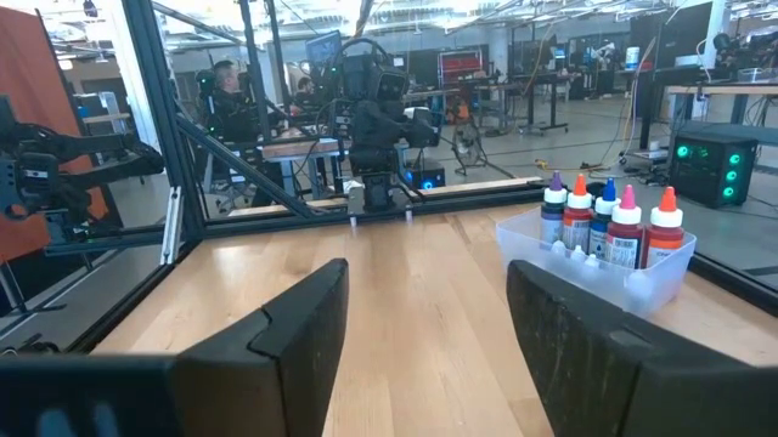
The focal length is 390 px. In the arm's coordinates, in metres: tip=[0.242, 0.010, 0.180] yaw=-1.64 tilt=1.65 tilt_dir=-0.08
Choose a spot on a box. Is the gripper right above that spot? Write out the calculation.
Box: pixel (644, 285)
Spot straight below the gripper: below the image
Offset right in the image ≈ 0.227 m
Offset up in the image ≈ 0.244 m
Image right, in the arm's axes = (cos(yaw), sin(yaw)) = (cos(-1.64), sin(-1.64)) = (-0.069, -0.998)
Image up, in the arm's axes = (-sin(yaw), cos(yaw)) = (0.998, -0.069)
Move = offset right × image right + offset up × image up = 0.227 × (-0.069, -0.998) + 0.244 × (0.998, -0.069) = (0.228, -0.243) m
New position = tip + move = (0.242, 0.010) + (0.228, -0.243) = (0.470, -0.233) m
Distance to move = √(0.228² + (-0.243)²) = 0.333 m
Lined up (within 0.02 m)? 0.333 ≥ 0.02, so no
